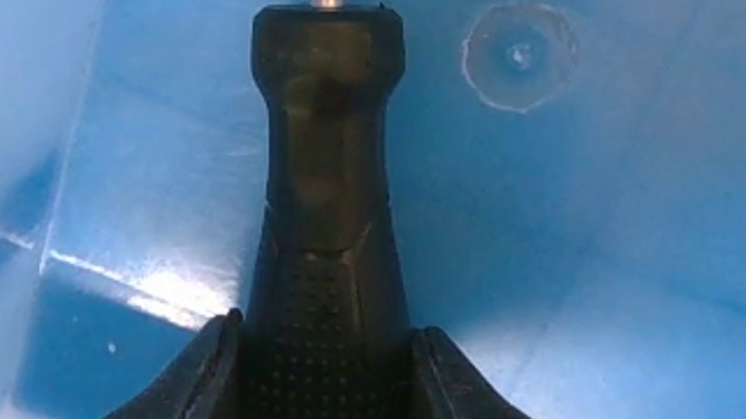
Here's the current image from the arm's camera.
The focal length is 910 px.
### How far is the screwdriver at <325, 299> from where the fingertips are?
About 1.0 inches

